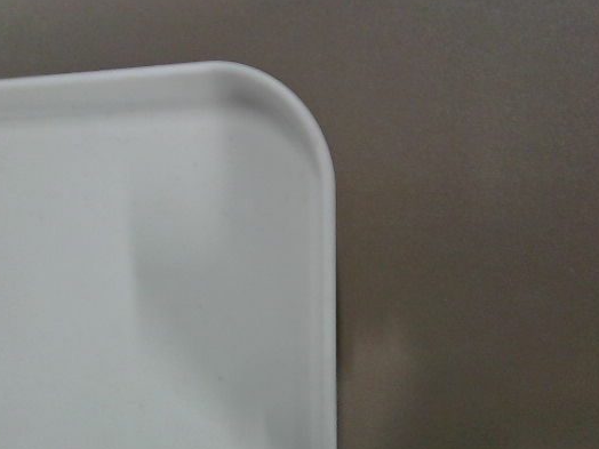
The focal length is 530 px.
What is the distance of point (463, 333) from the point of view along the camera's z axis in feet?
0.633

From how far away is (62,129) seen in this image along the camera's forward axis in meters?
0.203

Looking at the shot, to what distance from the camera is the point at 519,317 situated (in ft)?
0.610

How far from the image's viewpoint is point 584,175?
0.176 m

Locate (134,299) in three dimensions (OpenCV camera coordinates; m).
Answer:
(-0.061, 0.028, 0.195)

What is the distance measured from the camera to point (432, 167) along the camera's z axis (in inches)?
7.53

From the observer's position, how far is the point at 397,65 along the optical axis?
0.192 m

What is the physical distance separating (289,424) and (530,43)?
154 mm

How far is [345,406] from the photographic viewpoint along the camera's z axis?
0.210 m

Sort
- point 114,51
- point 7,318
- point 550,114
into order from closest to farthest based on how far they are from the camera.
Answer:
point 550,114
point 7,318
point 114,51

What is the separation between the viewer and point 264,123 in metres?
0.192

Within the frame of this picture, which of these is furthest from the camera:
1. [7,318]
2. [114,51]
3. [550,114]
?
[114,51]

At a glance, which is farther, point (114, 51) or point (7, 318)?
point (114, 51)

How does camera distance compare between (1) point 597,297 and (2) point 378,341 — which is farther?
(2) point 378,341

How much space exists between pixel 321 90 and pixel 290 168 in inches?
1.36

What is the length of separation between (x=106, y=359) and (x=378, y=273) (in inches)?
4.22

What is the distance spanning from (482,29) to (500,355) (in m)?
0.114

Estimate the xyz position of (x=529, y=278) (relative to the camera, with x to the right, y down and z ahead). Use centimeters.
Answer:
(7.9, 1.8, 18.4)

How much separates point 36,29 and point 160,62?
7.2 centimetres

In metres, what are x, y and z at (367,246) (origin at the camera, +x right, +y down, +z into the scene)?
(0.026, 0.008, 0.202)

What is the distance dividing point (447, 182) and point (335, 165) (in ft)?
0.137

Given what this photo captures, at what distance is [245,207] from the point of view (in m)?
0.192

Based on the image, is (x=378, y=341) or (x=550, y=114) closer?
(x=550, y=114)
